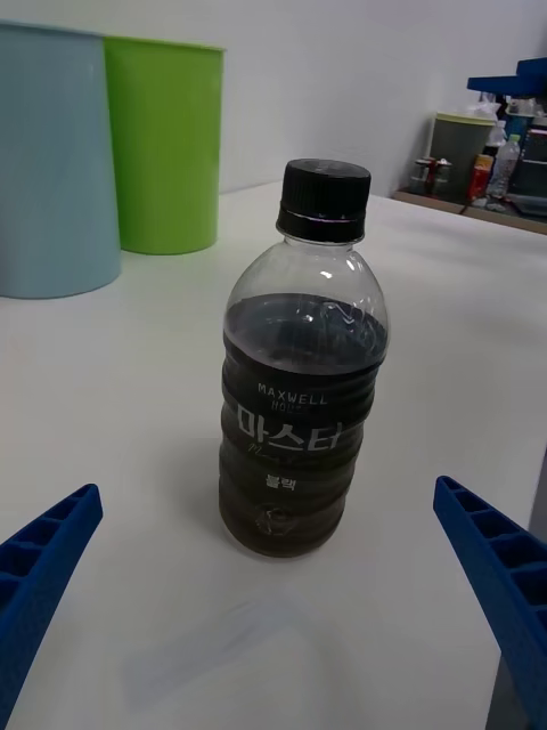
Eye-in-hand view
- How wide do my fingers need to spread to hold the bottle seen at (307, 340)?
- 0.062 m.
